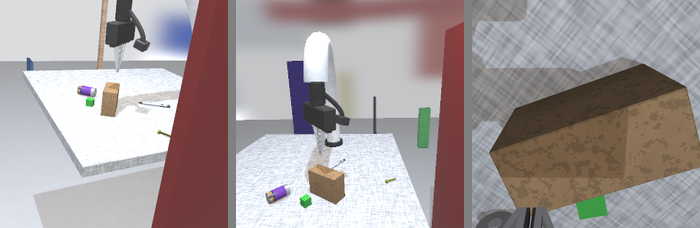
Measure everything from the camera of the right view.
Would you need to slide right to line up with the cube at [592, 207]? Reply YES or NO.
YES
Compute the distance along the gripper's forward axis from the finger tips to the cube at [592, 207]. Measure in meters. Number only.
0.094
